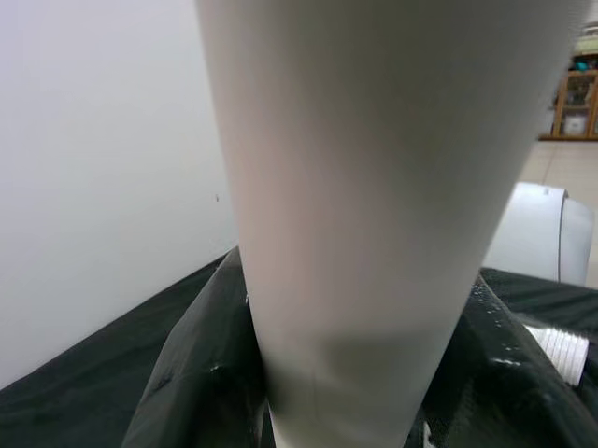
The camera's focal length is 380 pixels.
If I'm looking through this camera, how far away is the spot at pixel [290, 401]? Give it in centimetres. Just the number.
6.6
Distance from camera to the spot at pixel [141, 306] minus distance to the spot at pixel [305, 88]: what is it? Give it in centimetres. Just the number.
50.5
What's the z-distance of the spot at pixel [275, 367] from the camera? Give it in centimetres. Just the number.
6.3
Report the point-to-point distance between the spot at pixel [308, 119] and the spot at pixel [241, 106]. Give it in centimetres. Just the number.
1.0
Measure how far the spot at pixel [141, 306] and the spot at pixel [275, 367] are from each other. Give it in centimetres. Just the number.
54.6
